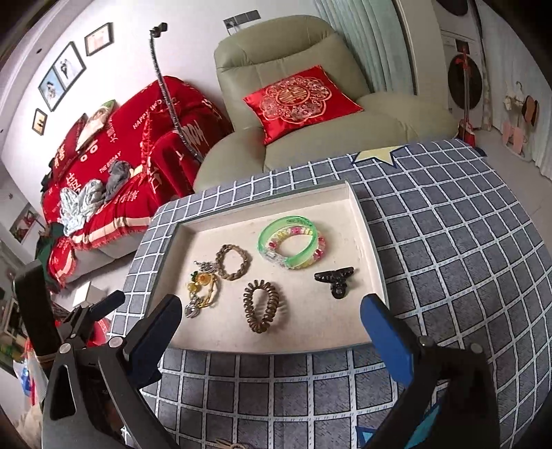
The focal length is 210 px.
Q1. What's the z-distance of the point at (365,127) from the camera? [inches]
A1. approximately 22.5 inches

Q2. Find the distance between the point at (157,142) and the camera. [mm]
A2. approximately 780 millimetres

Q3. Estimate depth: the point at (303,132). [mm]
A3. approximately 692 millimetres

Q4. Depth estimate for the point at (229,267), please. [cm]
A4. approximately 28.5 centimetres

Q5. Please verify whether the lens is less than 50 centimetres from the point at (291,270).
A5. yes

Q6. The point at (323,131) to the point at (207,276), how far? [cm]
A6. approximately 60.2 centimetres

